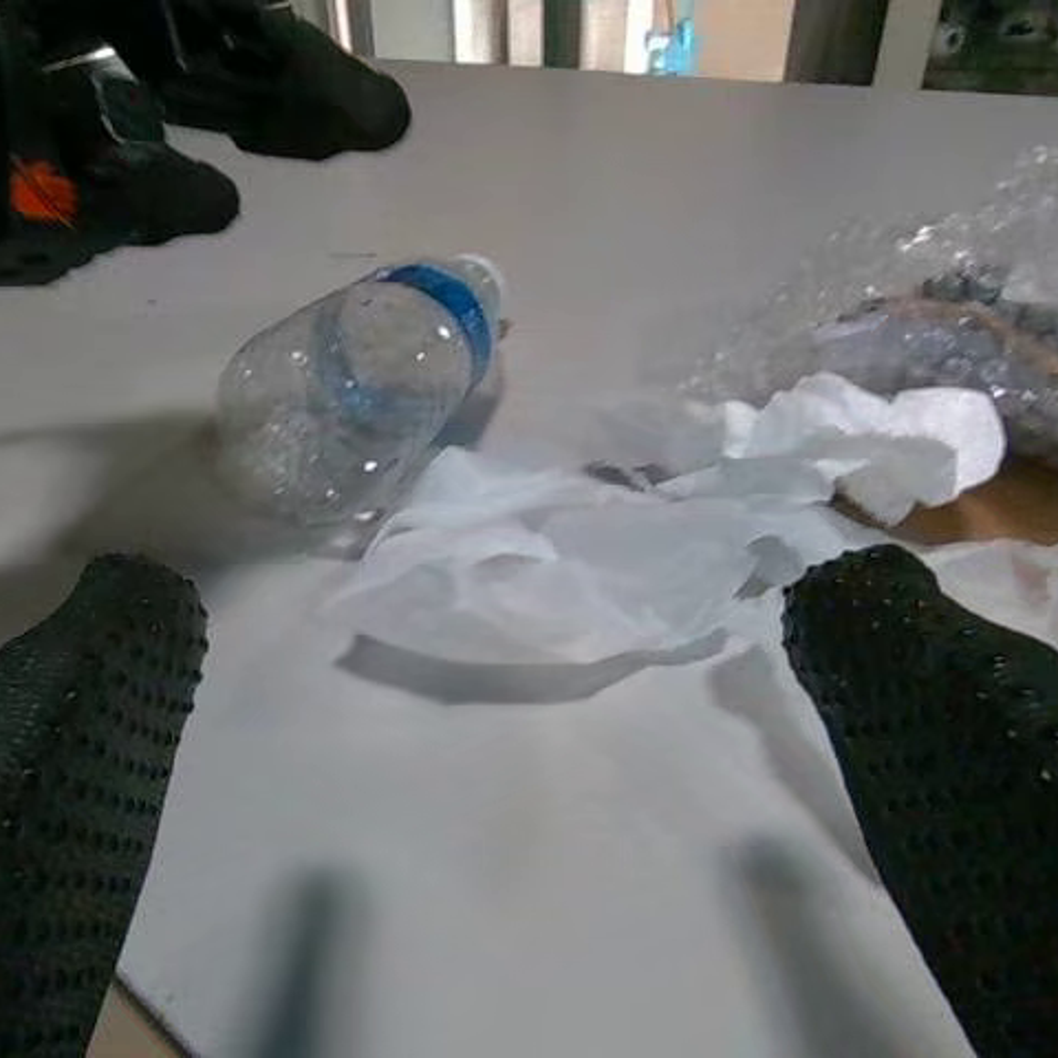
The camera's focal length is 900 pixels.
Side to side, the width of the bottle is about 0.054m.
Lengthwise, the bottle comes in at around 0.093m.
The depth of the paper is 0.204m.
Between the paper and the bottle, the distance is 0.083m.
